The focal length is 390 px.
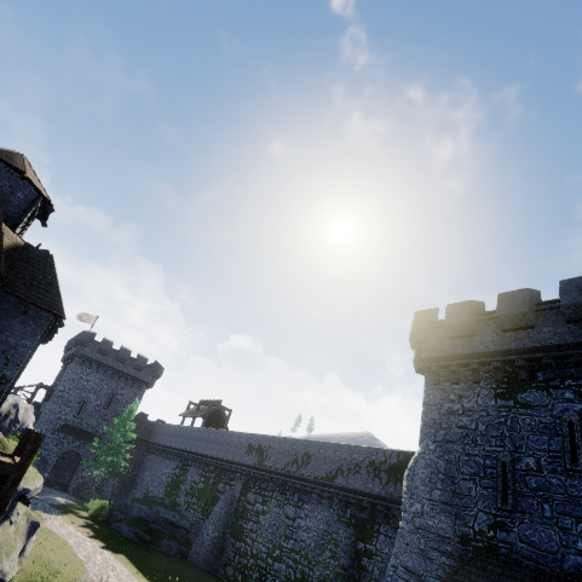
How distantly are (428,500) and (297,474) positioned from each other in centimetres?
1283

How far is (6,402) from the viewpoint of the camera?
22.1 metres

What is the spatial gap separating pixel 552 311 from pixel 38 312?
76.4 ft

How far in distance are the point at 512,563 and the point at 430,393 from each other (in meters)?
7.27

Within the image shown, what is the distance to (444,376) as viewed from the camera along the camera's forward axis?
66.1ft

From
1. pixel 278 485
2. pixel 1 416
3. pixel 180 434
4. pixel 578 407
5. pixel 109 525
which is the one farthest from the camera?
pixel 180 434

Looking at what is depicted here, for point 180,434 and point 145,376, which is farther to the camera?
point 145,376

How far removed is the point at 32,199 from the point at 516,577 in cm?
2672

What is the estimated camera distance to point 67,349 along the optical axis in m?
52.7

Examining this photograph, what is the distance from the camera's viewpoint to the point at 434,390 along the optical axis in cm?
2017

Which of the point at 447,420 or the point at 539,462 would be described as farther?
the point at 447,420

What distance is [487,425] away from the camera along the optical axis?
57.4 ft

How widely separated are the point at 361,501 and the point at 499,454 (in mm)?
10349

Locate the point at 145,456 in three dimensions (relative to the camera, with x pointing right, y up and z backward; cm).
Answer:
(-1952, -2199, -5123)

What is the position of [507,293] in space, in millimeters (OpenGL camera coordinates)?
(9862, -66, -18616)

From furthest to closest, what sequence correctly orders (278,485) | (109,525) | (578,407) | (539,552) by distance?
1. (109,525)
2. (278,485)
3. (578,407)
4. (539,552)

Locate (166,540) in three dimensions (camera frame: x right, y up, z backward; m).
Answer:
(-9.91, -19.50, -30.60)

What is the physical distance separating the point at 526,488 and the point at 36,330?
21.7 meters

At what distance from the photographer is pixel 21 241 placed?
19291 mm

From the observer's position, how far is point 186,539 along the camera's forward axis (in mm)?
33407

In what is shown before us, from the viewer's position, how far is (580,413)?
1526 cm

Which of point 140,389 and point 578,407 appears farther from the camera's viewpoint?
point 140,389

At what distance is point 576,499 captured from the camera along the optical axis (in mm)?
14170
